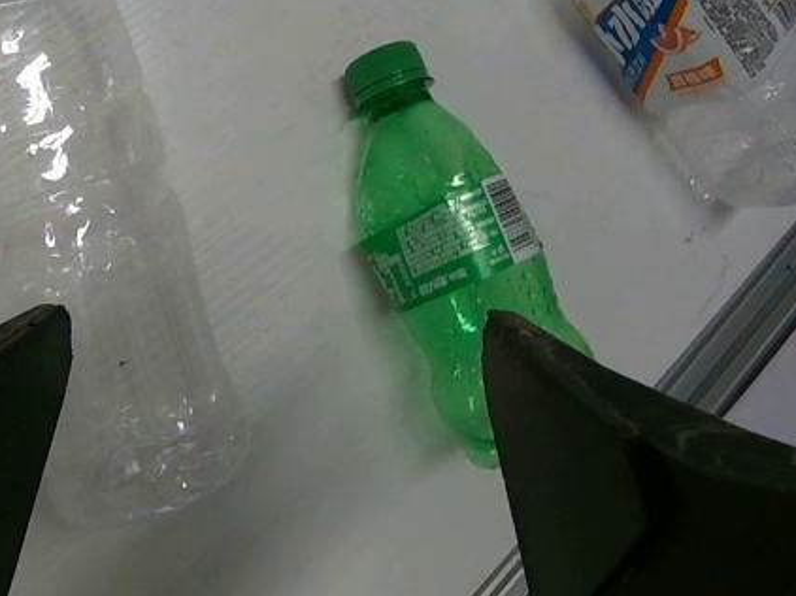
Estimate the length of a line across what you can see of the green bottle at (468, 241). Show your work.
Real size ≈ 5.6 cm
Edges: (381, 282), (525, 215)
Size in the image = √((525 − 381)² + (282 − 215)²) = 159 px
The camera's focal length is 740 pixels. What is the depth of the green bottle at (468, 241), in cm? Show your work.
Distance from the camera = focal length × real size ÷ size in the image = 740 × 5.6 ÷ 159 = 26.1 cm
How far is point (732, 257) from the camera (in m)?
0.387
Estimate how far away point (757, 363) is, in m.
0.387
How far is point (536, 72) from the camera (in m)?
0.335
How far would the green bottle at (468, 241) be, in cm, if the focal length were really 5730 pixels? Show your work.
Distance from the camera = focal length × real size ÷ size in the image = 5730 × 5.6 ÷ 159 = 201.8 cm
